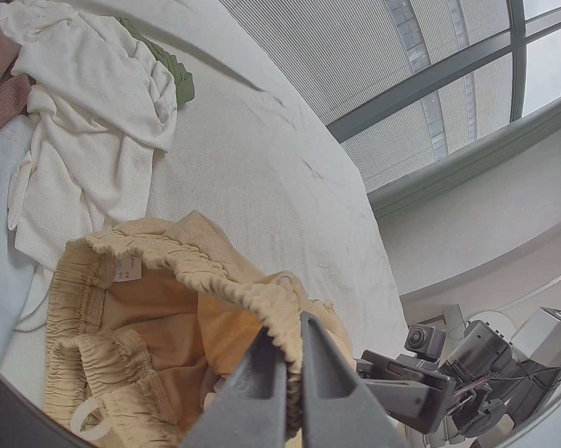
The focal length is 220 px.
* **distant one of pixel 211,193, pixel 288,135:** Pixel 288,135
* **more remote of pixel 391,261 and pixel 300,119:** Pixel 391,261
* **pixel 136,52 depth from viewpoint:** 0.18 metres
* **pixel 412,266 camera distance:** 1.74 metres
* **pixel 443,296 camera distance:** 1.91 metres
